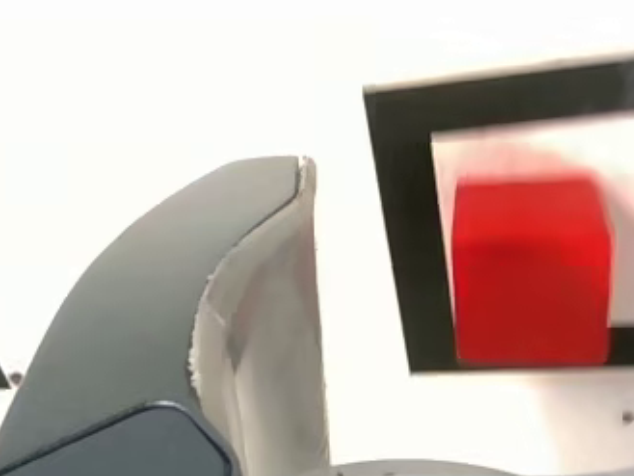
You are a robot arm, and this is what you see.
Input: Is the surface at (149, 174) nearer to the point the photo was taken from than the surface at (542, 49)?
Output: No
Input: The surface at (473, 388) — depth?
Output: ~0.265 m
Input: The surface at (548, 151) is how far from the camera?
Output: ~0.219 m
Input: I want to know how far the surface at (542, 49) is from the surface at (598, 334).
Output: ~0.079 m
